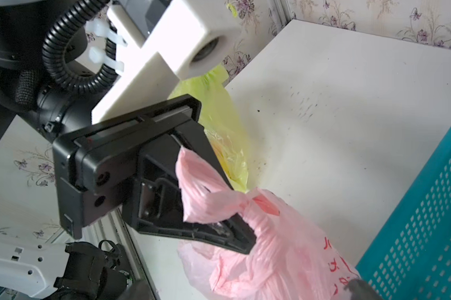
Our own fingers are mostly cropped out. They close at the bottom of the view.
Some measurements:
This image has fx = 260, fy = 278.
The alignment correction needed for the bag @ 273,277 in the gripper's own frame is 0.016 metres right and 0.042 metres down.
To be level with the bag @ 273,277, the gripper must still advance 0.040 metres.
